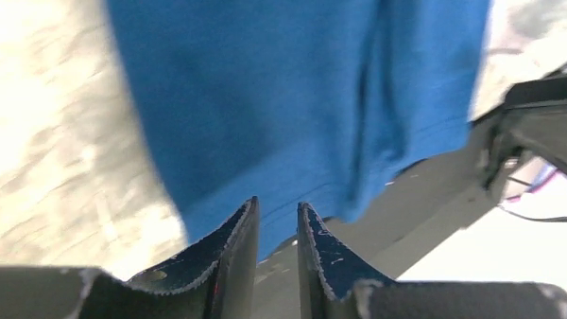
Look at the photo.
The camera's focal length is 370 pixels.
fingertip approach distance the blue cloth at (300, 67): 6.0 cm
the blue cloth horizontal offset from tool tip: 0.9 cm to the right
